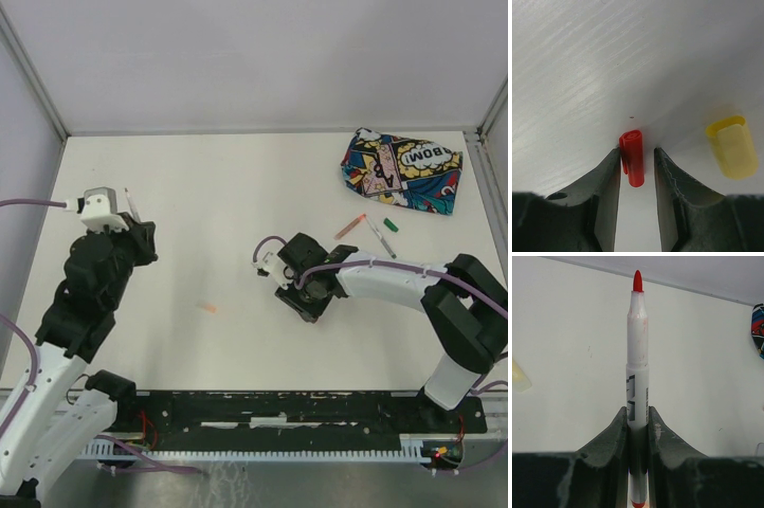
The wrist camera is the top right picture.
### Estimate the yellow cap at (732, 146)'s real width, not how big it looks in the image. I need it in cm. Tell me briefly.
The yellow cap at (732, 146) has a width of 2 cm.

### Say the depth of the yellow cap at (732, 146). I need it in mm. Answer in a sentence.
The yellow cap at (732, 146) appears at a camera distance of 126 mm.

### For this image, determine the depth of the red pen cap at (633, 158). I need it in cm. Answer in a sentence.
Seen from the camera, the red pen cap at (633, 158) lies at a depth of 14 cm.

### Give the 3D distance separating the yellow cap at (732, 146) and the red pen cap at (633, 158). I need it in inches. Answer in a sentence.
A string stretched from the yellow cap at (732, 146) to the red pen cap at (633, 158) would measure 2 in.

